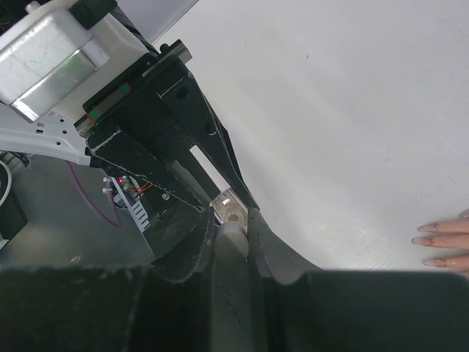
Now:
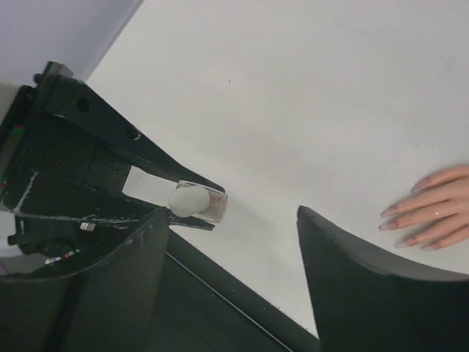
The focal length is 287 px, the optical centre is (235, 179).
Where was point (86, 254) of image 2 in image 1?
on the gripper
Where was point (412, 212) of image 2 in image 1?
[452, 235]
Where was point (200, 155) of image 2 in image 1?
[258, 122]
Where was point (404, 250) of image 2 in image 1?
[429, 268]
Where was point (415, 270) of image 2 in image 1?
on the gripper
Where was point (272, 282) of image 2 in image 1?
hidden
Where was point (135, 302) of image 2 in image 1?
on the gripper
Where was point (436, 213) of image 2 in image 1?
out of view
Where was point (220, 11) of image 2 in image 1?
out of view
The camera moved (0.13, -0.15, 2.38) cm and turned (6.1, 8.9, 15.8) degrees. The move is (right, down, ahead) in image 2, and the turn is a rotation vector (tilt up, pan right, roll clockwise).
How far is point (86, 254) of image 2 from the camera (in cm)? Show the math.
Same point in image 1: it moves with the camera, so can't triangulate
Depth by eye: about 8.6 cm
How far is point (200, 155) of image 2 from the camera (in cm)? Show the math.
Same point in image 1: (258, 122)
Lens distortion: small
Without the rotation = (258, 122) rotated by (-6.1, -8.9, -15.8) degrees = (202, 155)
Parallax in x = 202 - 200 = 2 px, too small to triangulate
Depth by eye: about 49.1 cm
